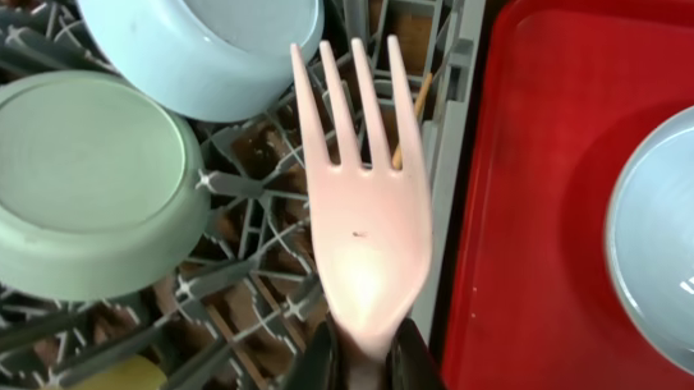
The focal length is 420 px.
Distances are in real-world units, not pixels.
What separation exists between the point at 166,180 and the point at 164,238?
0.091ft

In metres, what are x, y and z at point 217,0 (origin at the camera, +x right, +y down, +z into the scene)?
(-0.056, -0.085, 0.185)

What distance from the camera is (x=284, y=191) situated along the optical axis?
278mm

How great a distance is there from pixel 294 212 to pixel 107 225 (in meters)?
0.11

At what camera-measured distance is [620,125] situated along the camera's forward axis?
10.73 inches

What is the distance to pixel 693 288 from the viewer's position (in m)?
0.26

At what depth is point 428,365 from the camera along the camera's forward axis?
7.0cm

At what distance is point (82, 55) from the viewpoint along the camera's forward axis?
251 millimetres

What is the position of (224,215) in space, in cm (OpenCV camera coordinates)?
(-8.1, 1.4, 28.1)

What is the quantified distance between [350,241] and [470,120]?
0.719ft

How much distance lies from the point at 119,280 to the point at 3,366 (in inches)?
5.39

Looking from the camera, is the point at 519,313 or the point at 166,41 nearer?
the point at 166,41

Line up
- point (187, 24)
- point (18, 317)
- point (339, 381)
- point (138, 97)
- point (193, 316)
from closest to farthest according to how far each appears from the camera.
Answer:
point (339, 381)
point (187, 24)
point (138, 97)
point (193, 316)
point (18, 317)

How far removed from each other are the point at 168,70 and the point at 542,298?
10.22 inches

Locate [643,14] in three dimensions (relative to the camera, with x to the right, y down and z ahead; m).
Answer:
(0.204, -0.124, 0.271)

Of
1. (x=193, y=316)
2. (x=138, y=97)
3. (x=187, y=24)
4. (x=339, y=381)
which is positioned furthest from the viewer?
(x=193, y=316)

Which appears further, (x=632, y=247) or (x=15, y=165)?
(x=632, y=247)

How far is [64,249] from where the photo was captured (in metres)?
0.18

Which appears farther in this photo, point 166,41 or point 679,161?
point 679,161

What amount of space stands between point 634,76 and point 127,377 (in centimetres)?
37.4

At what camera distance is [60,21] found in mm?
271

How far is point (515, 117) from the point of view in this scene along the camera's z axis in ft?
0.91

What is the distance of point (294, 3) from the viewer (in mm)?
210
